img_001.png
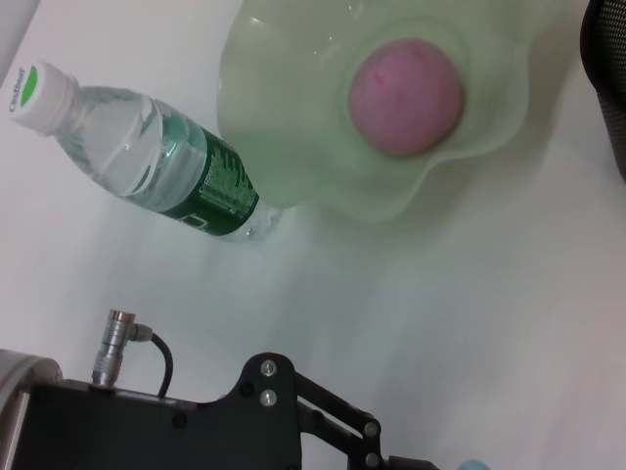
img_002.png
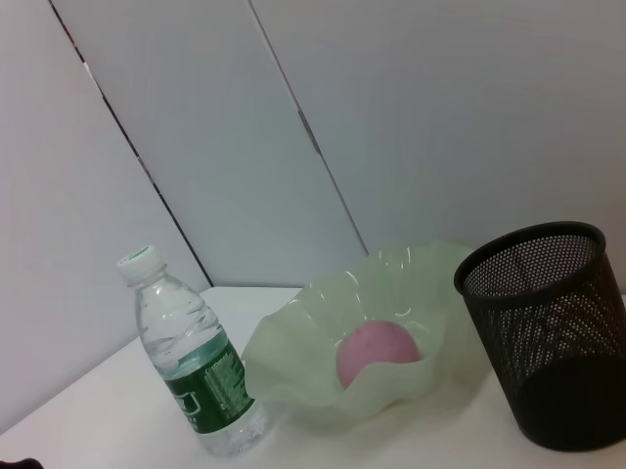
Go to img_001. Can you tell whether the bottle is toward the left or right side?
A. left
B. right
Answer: A
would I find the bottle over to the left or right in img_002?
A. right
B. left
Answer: B
